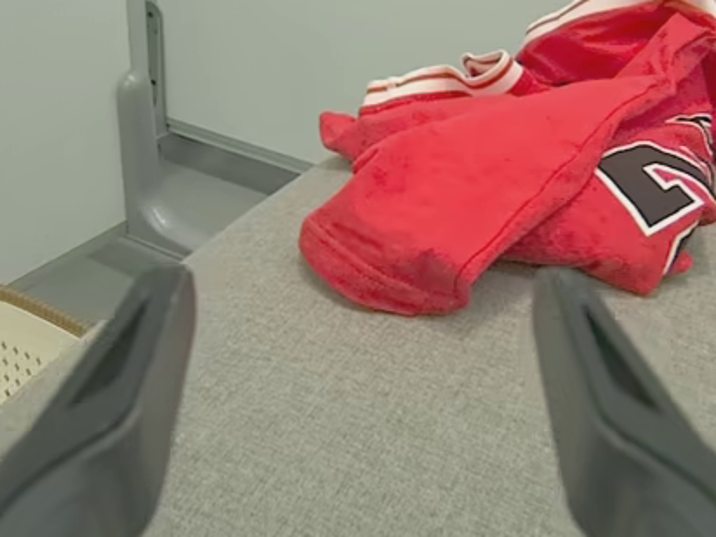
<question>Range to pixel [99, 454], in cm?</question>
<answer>7.6 centimetres.</answer>
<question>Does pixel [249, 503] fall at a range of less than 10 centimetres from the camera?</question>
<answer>No.</answer>
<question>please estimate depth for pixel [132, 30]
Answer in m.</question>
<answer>0.842 metres.</answer>
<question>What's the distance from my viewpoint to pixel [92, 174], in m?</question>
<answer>0.861 metres.</answer>
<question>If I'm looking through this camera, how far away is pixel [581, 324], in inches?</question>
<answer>3.7 inches.</answer>
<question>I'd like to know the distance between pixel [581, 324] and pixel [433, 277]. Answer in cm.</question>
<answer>23.1 centimetres.</answer>
